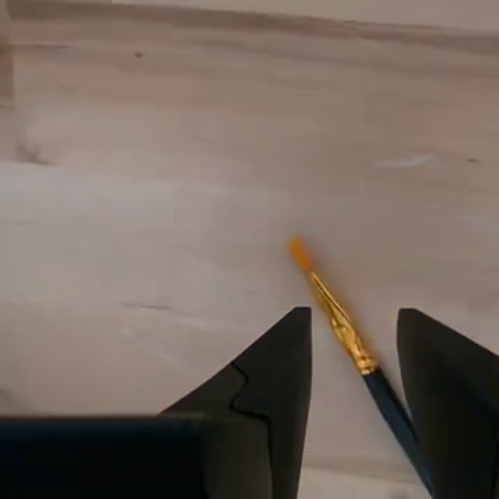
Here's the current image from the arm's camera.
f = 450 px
Query: The brush @ [347, 331]: nearer than 1 cm to the end effector's fingertips? Yes or no?
Result: No.
